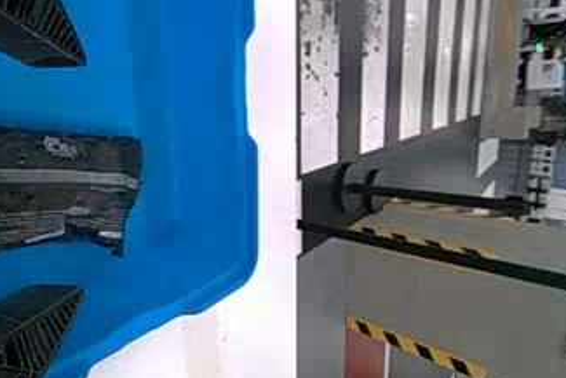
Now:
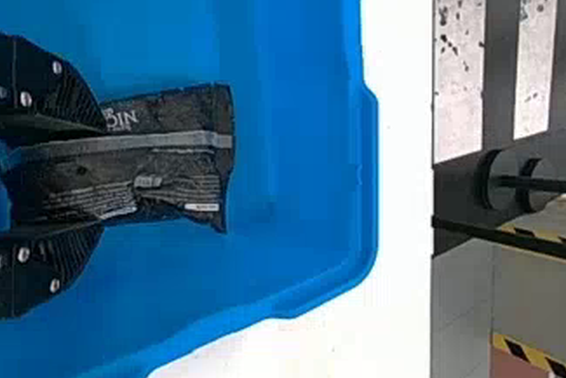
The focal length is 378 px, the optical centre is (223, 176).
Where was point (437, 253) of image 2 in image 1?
[304, 252]
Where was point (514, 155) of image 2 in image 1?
[361, 167]
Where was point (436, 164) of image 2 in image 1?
[303, 174]
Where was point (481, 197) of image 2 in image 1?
[337, 202]
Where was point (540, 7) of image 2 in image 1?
[376, 48]
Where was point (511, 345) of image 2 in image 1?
[360, 325]
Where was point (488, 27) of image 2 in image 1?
[341, 59]
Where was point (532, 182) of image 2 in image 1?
[373, 188]
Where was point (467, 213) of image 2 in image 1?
[327, 216]
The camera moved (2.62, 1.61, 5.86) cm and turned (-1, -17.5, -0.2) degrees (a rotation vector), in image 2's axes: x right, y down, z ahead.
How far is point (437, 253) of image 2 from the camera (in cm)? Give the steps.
Match in image 1: (304, 252)
Lens distortion: small
Without the rotation = (304, 252) rotated by (1, 17.5, 0.2) degrees = (437, 255)
Disparity in y = 255 - 253 = 2 px, too small to triangulate
Depth ~ 178.7 cm
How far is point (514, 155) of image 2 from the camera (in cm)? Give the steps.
Match in image 1: (361, 167)
Lens distortion: small
Without the rotation = (361, 167) rotated by (1, 17.5, 0.2) degrees = (514, 159)
Disparity in y = 159 - 155 = 4 px, too small to triangulate
Depth ~ 201.6 cm
